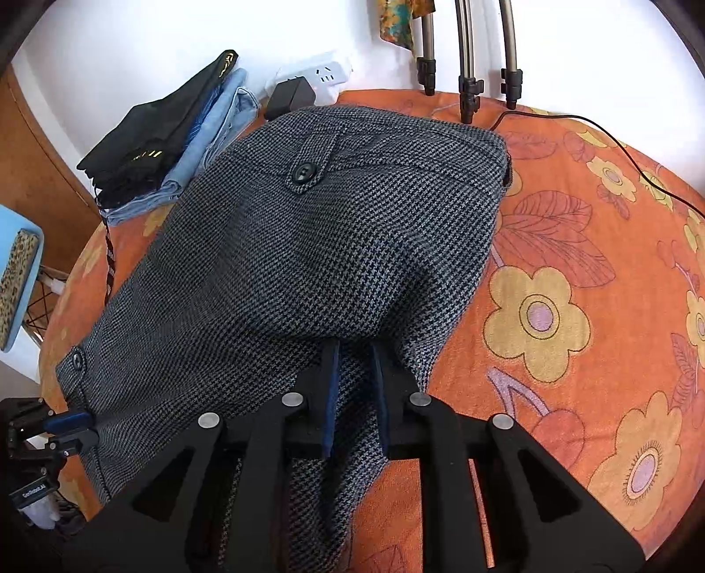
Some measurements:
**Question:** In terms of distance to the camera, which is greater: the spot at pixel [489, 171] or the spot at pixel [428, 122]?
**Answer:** the spot at pixel [428, 122]

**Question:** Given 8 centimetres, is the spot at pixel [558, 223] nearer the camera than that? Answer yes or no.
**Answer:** no

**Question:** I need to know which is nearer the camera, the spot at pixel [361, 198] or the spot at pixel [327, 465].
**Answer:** the spot at pixel [327, 465]

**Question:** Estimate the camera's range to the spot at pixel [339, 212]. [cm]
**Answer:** 13.4 centimetres

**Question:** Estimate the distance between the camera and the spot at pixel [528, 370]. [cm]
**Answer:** 11.5 centimetres

